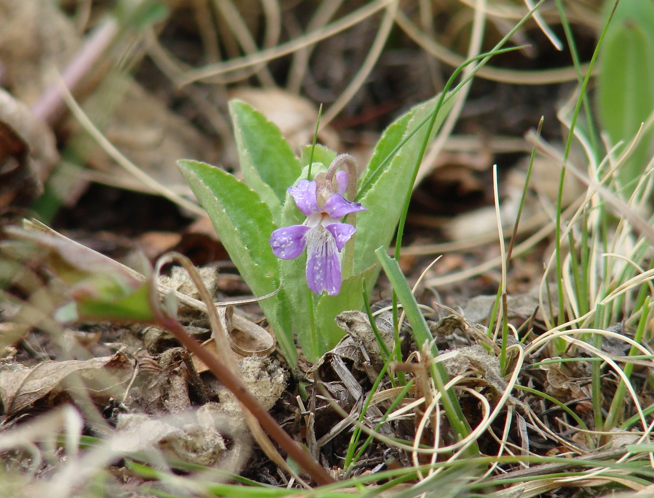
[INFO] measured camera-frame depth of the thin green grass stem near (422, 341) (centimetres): 11.6
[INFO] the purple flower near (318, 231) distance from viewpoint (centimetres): 12.6
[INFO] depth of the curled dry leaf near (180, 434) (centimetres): 11.4
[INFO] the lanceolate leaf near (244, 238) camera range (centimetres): 13.9
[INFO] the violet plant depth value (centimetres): 12.6
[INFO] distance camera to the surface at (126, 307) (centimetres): 9.5
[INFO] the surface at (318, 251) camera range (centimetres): 12.5
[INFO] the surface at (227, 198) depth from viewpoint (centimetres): 13.7
